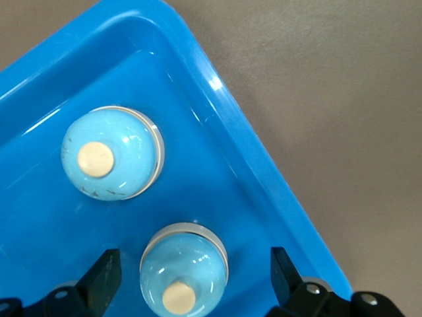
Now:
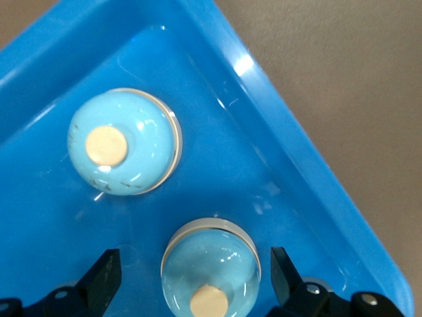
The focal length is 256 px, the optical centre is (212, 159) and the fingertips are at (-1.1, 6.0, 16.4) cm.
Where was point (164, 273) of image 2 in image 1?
[142, 270]
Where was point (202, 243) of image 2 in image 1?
[178, 245]
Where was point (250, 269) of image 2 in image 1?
[217, 270]
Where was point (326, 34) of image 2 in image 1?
[295, 67]
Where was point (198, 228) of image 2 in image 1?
[175, 232]
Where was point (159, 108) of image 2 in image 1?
[143, 124]
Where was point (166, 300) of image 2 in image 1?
[143, 294]
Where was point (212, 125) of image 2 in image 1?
[191, 139]
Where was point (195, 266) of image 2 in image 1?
[169, 265]
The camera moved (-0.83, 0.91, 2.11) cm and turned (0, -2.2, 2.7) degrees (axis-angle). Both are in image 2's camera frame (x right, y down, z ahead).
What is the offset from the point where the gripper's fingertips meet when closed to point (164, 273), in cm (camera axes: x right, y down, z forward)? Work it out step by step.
Match in image 1: (142, 270)
Lens distortion: small
With the camera's turn undone = (142, 270) rotated by (0, 2.2, -2.7) degrees = (158, 272)
Disparity in x = 158 - 164 = -6 px, too small to triangulate
Depth by eye ≈ 15.0 cm
Right of the camera = (x - centre x) · depth / focal length = (164 - 212) · 15.0 / 256 = -2.8 cm
Down from the camera = (y - centre y) · depth / focal length = (273 - 159) · 15.0 / 256 = 6.7 cm
Offset = (right, down, depth) - fingertips = (-2.8, 6.7, 15.0) - (-1.1, 6.0, 16.4) = (-1.7, 0.7, -1.4) cm
Between the fingers? yes
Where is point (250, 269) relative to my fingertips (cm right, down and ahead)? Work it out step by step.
Match in image 1: (217, 270)
Lens distortion: small
With the camera's turn undone = (217, 270) rotated by (0, 2.2, -2.7) degrees = (232, 270)
Disparity in x = 232 - 250 = -18 px
Pixels from centre = 232 - 212 = 20 px
Depth = (focal length · move right - pixels from centre · move ahead) / disparity = (256 · (-0.83) - 20 · 2.11) / (-18) = (-212.48 - 42.2) / (-18) = -254.68 / (-18) = 14.1 cm
Right of the camera = (x - centre x) · depth / focal length = (250 - 212) · 14.1 / 256 = 2.1 cm
Down from the camera = (y - centre y) · depth / focal length = (269 - 159) · 14.1 / 256 = 6.1 cm
Offset = (right, down, depth) - fingertips = (2.1, 6.1, 14.1) - (-1.1, 6.0, 16.4) = (3.2, 0.1, -2.3) cm
Between the fingers? maybe
